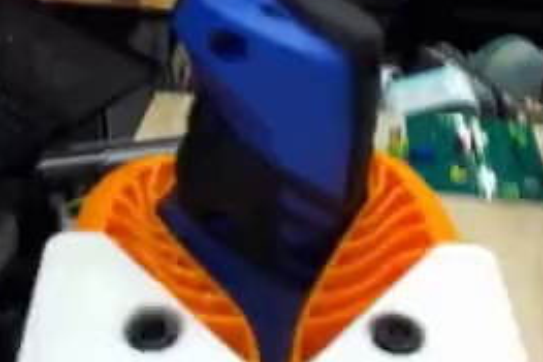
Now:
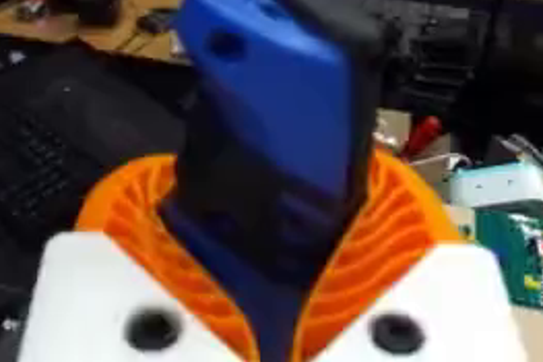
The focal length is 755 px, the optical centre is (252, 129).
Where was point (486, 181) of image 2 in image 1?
[415, 87]
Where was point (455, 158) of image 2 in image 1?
[388, 70]
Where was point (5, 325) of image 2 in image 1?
out of view
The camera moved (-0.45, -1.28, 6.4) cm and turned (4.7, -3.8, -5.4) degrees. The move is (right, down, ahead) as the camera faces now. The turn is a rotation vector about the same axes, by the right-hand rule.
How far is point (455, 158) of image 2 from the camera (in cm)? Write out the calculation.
In image 1: (388, 70)
Lens distortion: small
With the camera's turn undone = (388, 70) rotated by (-4.7, 3.8, 5.4) degrees = (442, 147)
Disparity in x = 442 - 455 = -13 px
Pixels from centre = 442 - 252 = 190 px
Depth = (focal length · move right - pixels from centre · move ahead) / disparity = (755 · (-0.45) - 190 · 6.4) / (-13) = (-339.75 - 1216) / (-13) = -1555.75 / (-13) = 119.7 cm
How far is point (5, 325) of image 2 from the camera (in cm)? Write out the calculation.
In image 1: out of view, so can't triangulate
Depth ≈ 45.8 cm
